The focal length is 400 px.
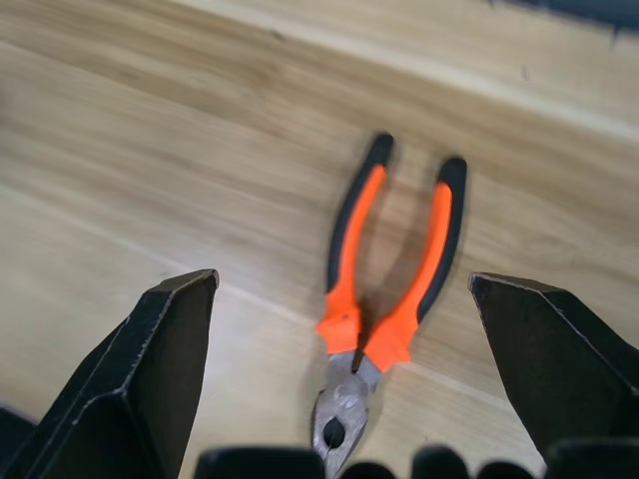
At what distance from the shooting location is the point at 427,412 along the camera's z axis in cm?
17.2

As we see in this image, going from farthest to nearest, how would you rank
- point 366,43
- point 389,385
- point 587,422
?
point 366,43
point 389,385
point 587,422

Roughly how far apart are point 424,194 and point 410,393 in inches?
3.67

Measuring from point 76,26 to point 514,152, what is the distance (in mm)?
260

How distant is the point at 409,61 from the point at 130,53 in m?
0.159

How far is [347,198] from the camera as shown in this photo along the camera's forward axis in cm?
19.1

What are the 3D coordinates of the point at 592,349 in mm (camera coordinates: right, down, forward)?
(46, 18, 65)

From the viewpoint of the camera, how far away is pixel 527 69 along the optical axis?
199 mm

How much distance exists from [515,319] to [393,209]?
0.111 meters

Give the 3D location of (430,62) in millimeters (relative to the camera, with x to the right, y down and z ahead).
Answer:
(62, -94, 206)

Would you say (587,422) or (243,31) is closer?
(587,422)

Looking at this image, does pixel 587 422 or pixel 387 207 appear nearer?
pixel 587 422

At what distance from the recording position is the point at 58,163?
0.218 meters

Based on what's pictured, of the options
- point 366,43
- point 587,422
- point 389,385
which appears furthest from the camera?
point 366,43

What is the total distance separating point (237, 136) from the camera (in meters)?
0.209

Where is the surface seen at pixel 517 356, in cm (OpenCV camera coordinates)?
(4.4, 2.5, 8.5)

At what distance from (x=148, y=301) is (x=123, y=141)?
0.171m

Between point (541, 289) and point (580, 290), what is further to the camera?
point (580, 290)

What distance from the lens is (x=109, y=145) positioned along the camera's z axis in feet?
0.709

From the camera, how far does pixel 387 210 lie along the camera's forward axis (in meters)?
0.192

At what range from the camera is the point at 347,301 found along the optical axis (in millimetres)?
176

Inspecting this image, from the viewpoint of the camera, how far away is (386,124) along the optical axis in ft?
0.660

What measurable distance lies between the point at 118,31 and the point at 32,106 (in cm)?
6.6
